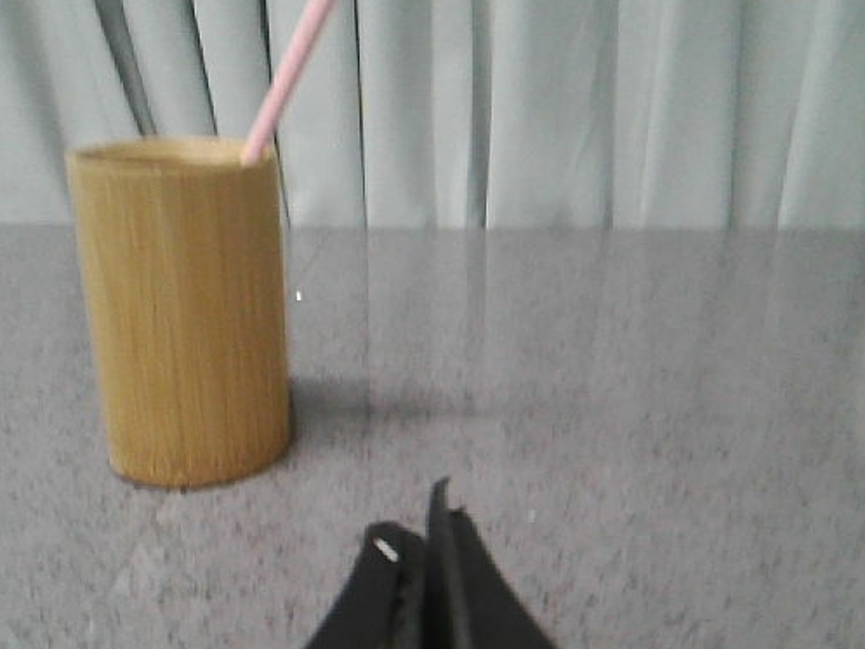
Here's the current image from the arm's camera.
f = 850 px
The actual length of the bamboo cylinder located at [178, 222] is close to 15 centimetres.
